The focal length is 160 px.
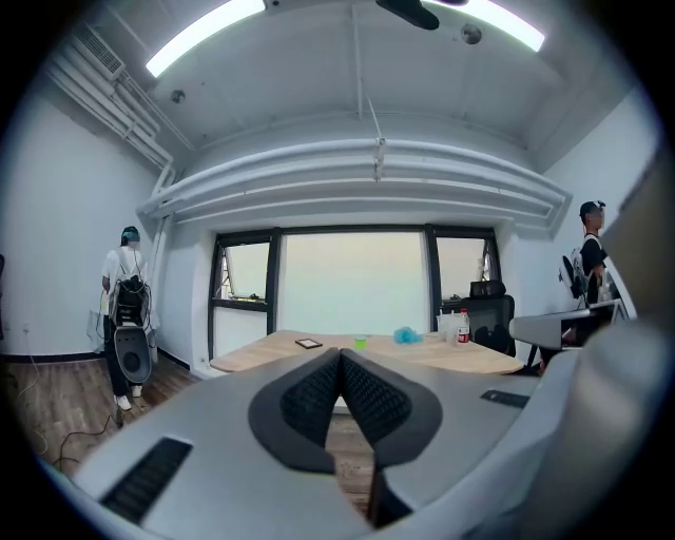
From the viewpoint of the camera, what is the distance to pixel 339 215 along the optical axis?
139.3 centimetres

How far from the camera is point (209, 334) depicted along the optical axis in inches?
60.88

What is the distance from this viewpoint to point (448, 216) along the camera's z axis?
1280 mm

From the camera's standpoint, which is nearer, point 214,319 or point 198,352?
point 198,352

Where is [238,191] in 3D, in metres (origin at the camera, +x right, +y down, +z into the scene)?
(-0.897, -0.704, 1.249)

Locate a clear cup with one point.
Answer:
[451, 322]

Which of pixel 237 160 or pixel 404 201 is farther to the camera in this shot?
pixel 404 201

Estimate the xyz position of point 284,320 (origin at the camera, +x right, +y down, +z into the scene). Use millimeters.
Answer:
(-542, 544, 1563)

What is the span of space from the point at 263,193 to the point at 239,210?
0.347 m

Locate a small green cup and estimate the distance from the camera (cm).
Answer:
[359, 342], 80.8 cm

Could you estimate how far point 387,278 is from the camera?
152.4 cm

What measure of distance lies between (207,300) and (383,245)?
2.130 m

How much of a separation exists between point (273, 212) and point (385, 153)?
1.092 meters

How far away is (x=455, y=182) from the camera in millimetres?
1119

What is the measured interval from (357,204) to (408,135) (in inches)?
40.84

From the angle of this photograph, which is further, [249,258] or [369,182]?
[249,258]

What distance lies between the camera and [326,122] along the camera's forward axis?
145.7 centimetres

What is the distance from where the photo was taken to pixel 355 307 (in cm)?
150.9

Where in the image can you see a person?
[129,301]

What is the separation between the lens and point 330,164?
3.452ft
